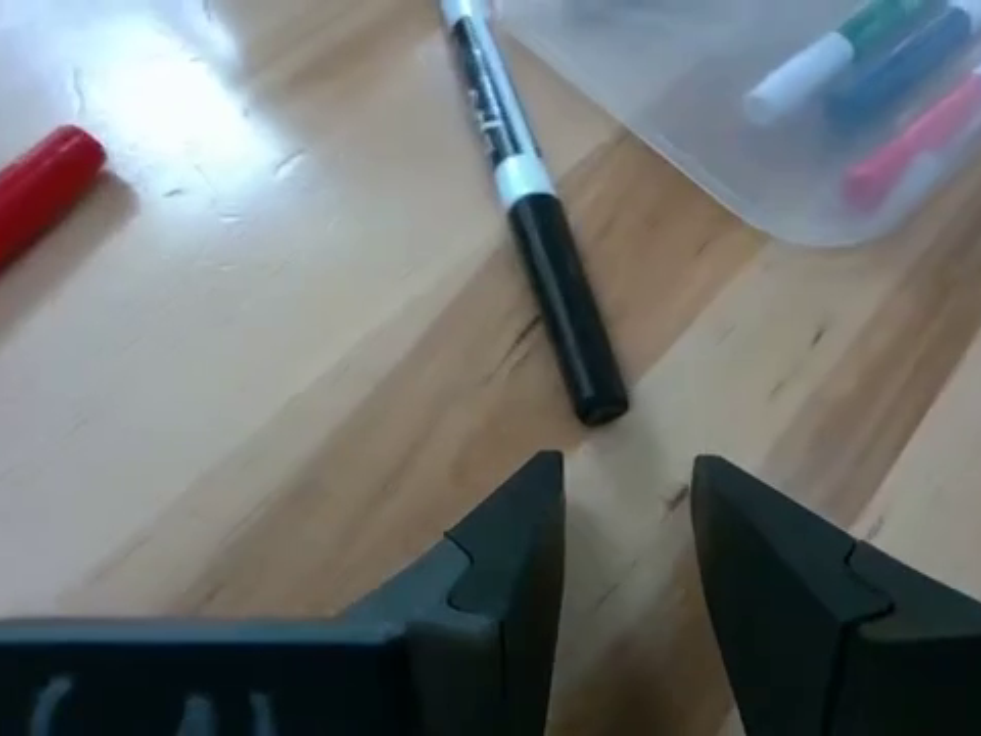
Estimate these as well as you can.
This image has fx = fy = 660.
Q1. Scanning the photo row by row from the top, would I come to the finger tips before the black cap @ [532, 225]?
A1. no

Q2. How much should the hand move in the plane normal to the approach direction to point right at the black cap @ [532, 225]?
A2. left: 0.020 m, up: 0.038 m

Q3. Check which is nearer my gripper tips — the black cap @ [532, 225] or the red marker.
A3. black cap

